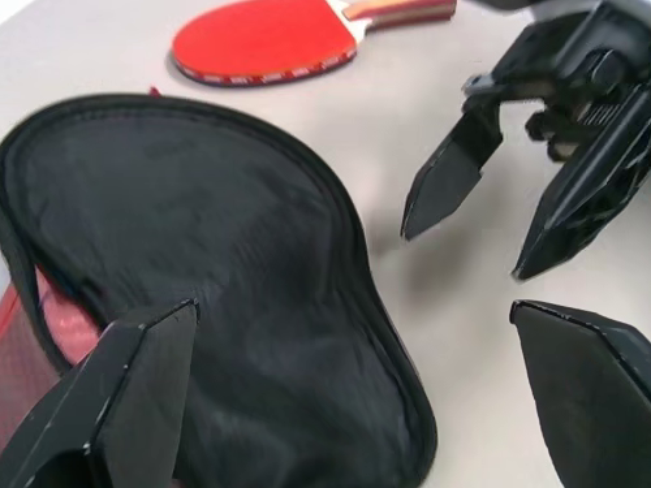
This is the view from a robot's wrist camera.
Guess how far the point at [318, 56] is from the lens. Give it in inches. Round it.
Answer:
17
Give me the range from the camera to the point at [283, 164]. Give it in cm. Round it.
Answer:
29
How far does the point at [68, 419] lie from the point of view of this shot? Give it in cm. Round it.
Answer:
6
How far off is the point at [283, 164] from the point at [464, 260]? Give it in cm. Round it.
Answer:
11
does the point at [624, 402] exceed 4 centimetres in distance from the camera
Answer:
Yes
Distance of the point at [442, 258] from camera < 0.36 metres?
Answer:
Yes
